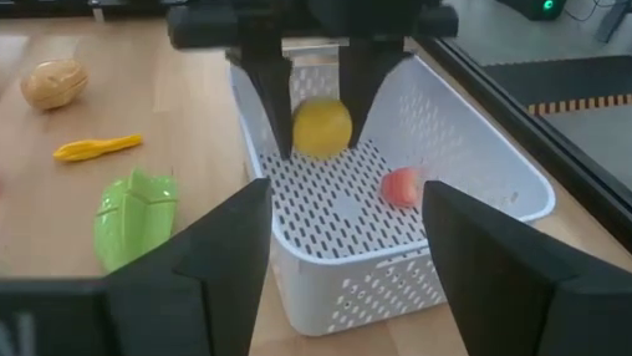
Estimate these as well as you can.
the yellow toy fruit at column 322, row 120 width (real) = 1.5 inches
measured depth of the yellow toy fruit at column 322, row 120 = 10.5 inches
